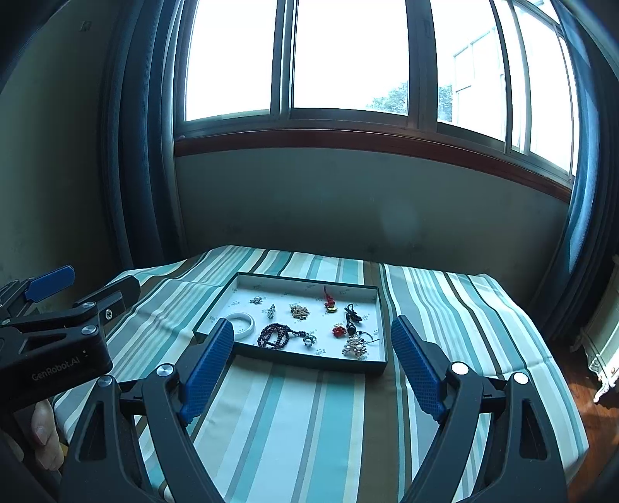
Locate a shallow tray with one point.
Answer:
(381, 306)

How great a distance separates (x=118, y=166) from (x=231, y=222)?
57.7 cm

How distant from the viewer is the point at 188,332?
1.319 ft

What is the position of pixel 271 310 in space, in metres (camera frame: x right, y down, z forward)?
(-0.081, 0.103, 0.469)

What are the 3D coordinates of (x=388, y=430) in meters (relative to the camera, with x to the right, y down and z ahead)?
(0.106, 0.235, 0.250)

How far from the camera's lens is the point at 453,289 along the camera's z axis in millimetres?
585

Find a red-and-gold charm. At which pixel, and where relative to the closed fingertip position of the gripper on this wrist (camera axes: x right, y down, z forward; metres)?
(330,304), offset (0.040, 0.058, 0.362)

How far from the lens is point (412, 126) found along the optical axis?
0.82 meters

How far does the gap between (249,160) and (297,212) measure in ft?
0.95

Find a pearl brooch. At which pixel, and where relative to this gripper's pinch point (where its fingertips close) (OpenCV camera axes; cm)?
[355, 347], offset (7.5, 11.3, 24.9)

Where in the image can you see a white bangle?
[245,324]

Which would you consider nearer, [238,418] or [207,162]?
[238,418]

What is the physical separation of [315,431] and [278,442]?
51 millimetres

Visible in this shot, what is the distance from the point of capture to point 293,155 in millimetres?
831

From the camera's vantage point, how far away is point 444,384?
6.6 centimetres

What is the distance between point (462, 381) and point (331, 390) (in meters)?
0.30

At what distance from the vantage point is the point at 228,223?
1.00 meters

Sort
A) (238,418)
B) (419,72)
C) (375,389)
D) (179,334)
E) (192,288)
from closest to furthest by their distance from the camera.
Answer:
(238,418)
(375,389)
(179,334)
(192,288)
(419,72)

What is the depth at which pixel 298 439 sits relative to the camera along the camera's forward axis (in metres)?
0.24

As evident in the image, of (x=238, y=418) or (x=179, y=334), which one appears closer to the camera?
(x=238, y=418)

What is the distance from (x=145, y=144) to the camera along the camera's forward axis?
67.8 cm

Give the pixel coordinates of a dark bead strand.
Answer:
(274, 336)
